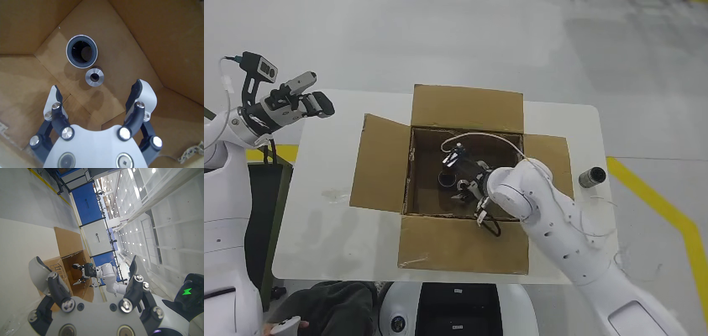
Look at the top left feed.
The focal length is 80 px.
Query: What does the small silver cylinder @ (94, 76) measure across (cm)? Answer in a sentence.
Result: The real-world width of the small silver cylinder @ (94, 76) is close to 3.9 cm.
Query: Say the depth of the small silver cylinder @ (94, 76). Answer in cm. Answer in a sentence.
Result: The distance from the camera to the small silver cylinder @ (94, 76) is 15.7 cm.
